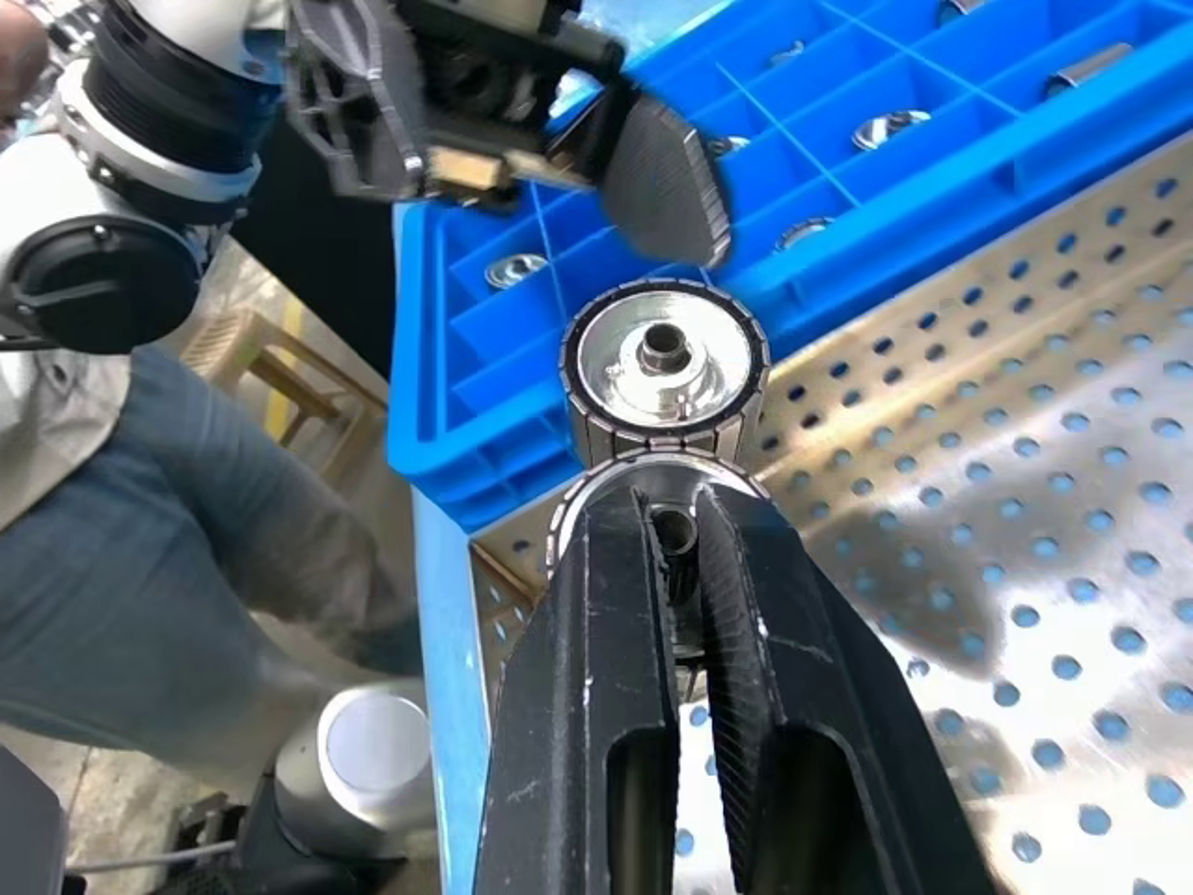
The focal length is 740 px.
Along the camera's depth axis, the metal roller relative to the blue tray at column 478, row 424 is closer.
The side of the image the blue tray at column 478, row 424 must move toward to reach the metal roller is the right.
